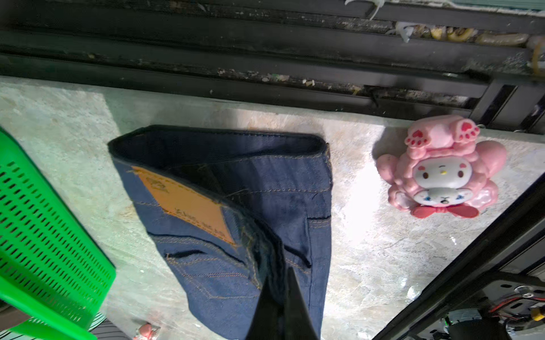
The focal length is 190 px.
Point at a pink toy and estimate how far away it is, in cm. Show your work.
Pixel: (442, 168)
Opposite edges: (441, 116), (442, 212)
Span in pixels = √((442 - 441)² + (212 - 116)²) = 96 px
Physical span ≈ 6.2 cm
Distance from the camera = focal length × physical span / span in pixels = 190 × 6.2 / 96 = 12.3 cm
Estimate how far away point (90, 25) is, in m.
0.169
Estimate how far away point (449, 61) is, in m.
0.141
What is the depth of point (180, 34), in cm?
16.4
